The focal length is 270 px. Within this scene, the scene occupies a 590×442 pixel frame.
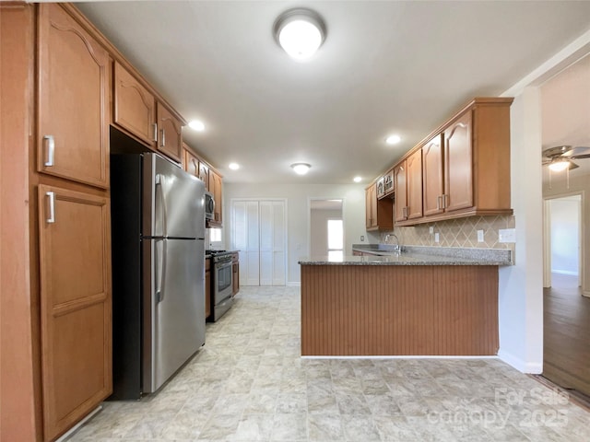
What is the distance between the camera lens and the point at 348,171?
4941 mm

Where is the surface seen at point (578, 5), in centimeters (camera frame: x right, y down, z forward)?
(145, -110, 137)

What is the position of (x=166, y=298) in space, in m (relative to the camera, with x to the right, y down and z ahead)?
(-0.92, 0.56, 1.91)

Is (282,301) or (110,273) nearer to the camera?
(110,273)

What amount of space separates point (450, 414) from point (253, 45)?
8.37 feet

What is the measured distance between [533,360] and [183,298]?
2797 millimetres

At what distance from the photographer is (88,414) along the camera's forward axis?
159cm

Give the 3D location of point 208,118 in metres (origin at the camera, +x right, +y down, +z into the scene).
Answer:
(-0.86, -1.03, 2.66)

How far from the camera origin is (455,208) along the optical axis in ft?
7.83

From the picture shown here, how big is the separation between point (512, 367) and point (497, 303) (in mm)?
510

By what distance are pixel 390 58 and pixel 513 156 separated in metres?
1.32

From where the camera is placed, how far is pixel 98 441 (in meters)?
1.43

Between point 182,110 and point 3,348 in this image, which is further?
point 182,110

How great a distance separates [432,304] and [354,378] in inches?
39.1

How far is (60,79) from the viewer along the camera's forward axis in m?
1.32

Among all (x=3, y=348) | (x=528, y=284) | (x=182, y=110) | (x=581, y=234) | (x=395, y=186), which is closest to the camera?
(x=3, y=348)

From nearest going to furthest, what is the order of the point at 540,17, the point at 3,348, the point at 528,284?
the point at 3,348 < the point at 540,17 < the point at 528,284

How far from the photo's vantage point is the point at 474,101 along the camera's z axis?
2162mm

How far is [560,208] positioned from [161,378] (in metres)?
11.3

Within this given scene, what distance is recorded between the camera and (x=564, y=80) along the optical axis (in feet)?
6.98

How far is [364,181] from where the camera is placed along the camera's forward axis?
5.88 meters

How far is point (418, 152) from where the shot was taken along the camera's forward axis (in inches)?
124
